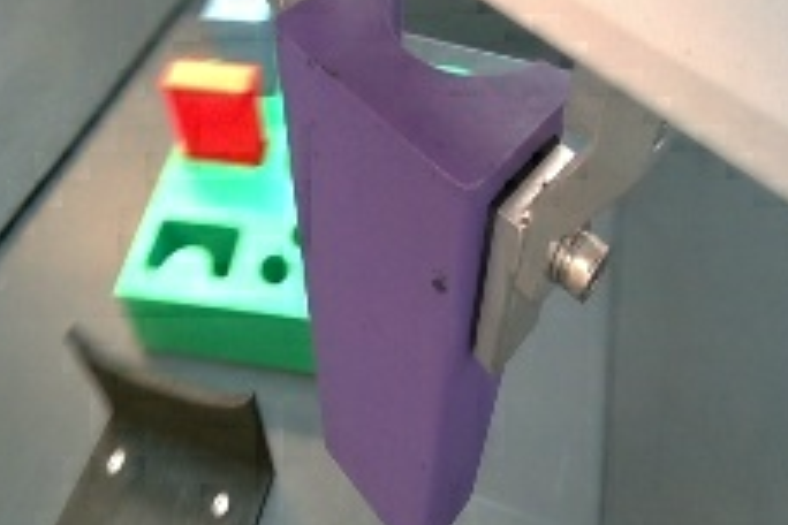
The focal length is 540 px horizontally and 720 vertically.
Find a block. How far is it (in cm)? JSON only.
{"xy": [216, 108], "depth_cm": 39.0}
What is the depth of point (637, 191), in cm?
45.4
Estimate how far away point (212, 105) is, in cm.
38.8
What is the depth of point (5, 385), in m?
0.39
